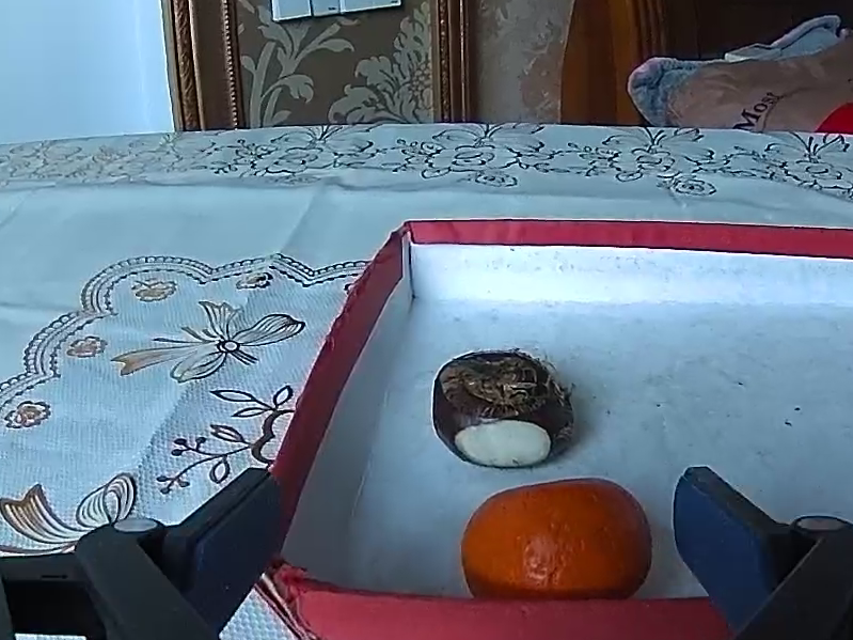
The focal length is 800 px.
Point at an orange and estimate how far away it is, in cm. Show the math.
Location: (579, 536)
Endpoints: (462, 537), (650, 537)
Span in the image = 650 - 462 = 188 px
Physical span: about 4.2 cm
Depth = focal length * physical span / span in the image = 800 * 4.2 / 188 = 17.9 cm
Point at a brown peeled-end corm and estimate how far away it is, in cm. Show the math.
Location: (501, 410)
Endpoints: (432, 408), (571, 408)
Span in the image = 571 - 432 = 139 px
Physical span: about 4.1 cm
Depth = focal length * physical span / span in the image = 800 * 4.1 / 139 = 23.6 cm
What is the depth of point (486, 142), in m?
0.551
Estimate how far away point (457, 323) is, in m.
0.318
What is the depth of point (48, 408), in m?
0.265
